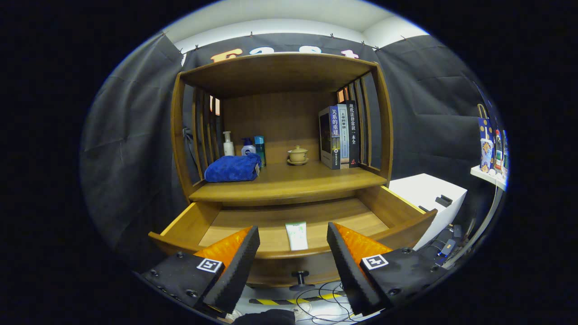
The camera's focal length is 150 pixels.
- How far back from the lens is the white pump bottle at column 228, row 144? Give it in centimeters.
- 60.0 cm.
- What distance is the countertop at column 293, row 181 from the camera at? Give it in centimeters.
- 41.9 cm.
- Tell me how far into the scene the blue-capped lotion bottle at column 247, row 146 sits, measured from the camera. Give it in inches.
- 23.9 in.
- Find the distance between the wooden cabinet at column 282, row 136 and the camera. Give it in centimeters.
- 67.0 cm.
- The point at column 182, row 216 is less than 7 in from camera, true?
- No.
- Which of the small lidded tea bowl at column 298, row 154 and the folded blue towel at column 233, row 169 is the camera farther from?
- The small lidded tea bowl.
